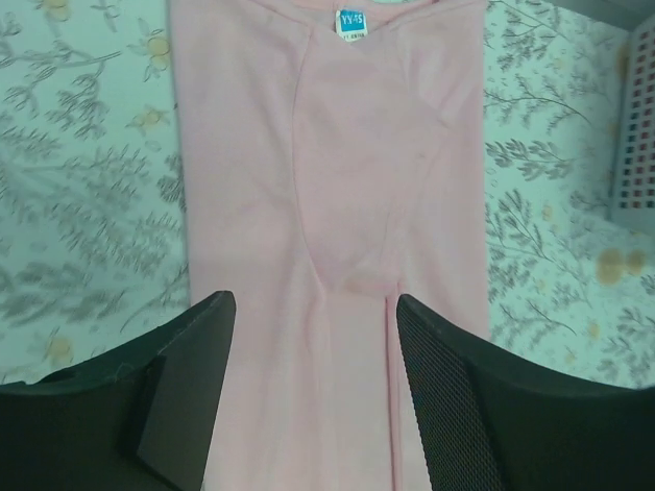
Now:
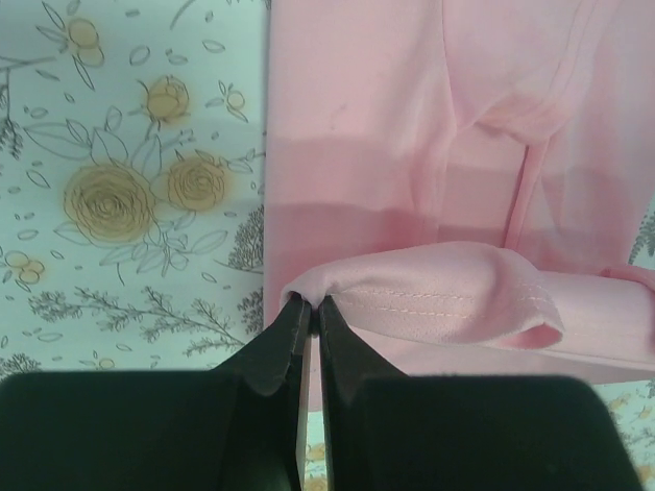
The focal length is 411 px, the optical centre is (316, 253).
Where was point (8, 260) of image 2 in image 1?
out of view
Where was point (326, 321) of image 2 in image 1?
on the gripper
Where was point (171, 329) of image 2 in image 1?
out of view
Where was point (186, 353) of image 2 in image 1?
out of view
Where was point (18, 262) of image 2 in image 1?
out of view
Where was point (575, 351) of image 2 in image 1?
out of view
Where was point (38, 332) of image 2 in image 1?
out of view
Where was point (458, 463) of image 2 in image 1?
on the gripper
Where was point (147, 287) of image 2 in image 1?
out of view
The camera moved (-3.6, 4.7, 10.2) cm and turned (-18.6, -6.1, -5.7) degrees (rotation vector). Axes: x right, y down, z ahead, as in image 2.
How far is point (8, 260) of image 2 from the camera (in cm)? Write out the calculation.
Match in image 1: out of view, so can't triangulate
Depth by eye ≈ 19.0 cm
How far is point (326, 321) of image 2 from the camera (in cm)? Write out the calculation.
Match in image 1: it moves with the camera, so can't triangulate
Depth by eye ≈ 11.2 cm
